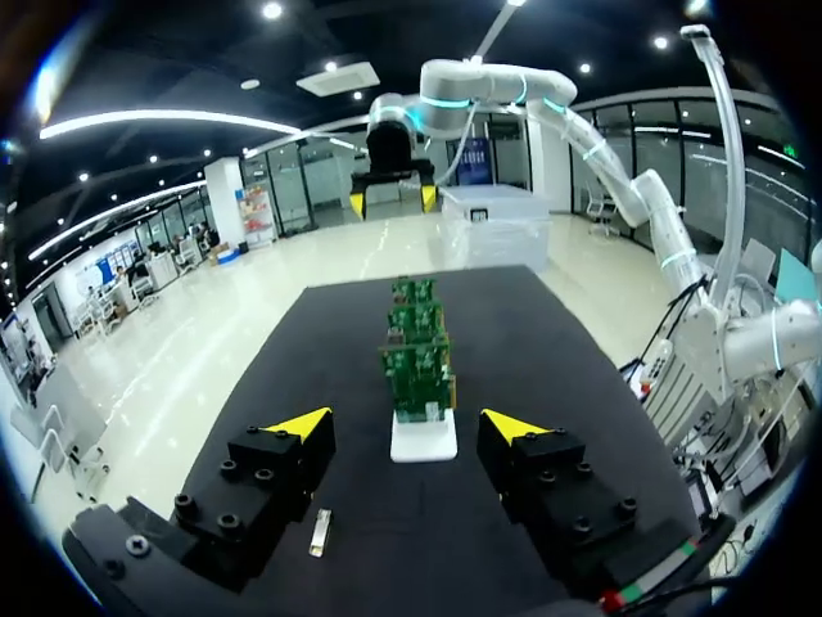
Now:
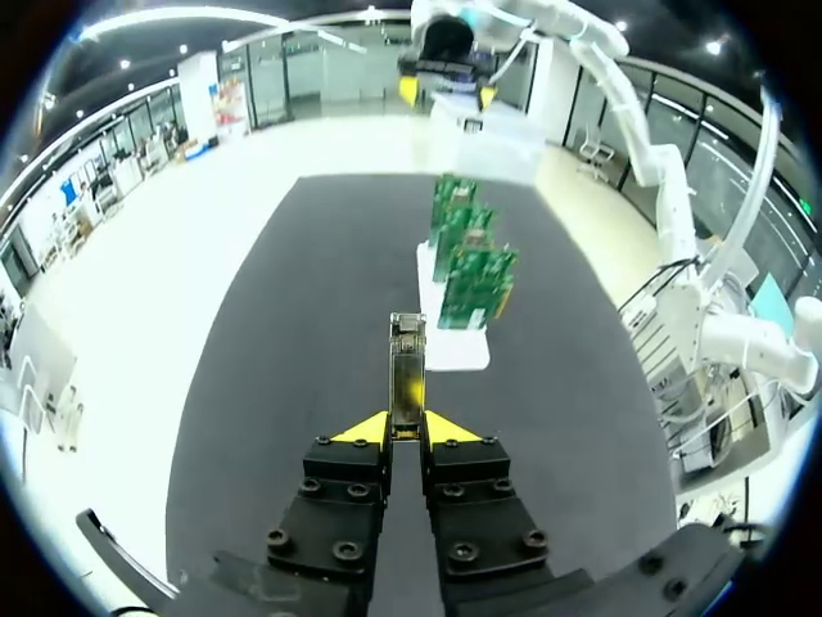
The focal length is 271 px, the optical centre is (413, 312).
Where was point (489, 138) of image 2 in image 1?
[497, 223]
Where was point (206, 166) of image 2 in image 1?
[235, 270]
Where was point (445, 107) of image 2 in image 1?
[452, 201]
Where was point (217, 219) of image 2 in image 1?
[248, 323]
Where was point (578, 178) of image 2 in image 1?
[591, 239]
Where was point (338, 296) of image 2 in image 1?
[323, 397]
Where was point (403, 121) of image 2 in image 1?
[419, 220]
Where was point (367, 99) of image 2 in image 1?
[385, 202]
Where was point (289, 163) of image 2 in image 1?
[309, 270]
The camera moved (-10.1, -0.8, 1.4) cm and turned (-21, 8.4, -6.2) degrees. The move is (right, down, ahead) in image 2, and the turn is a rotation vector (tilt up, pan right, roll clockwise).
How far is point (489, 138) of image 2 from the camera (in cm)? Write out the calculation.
Match in image 1: (497, 223)
Lens distortion: too large to triangulate
Depth by eye ≈ 194.1 cm
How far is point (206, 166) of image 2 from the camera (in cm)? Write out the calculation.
Match in image 1: (235, 270)
Lens distortion: too large to triangulate
Depth by eye ≈ 302.4 cm
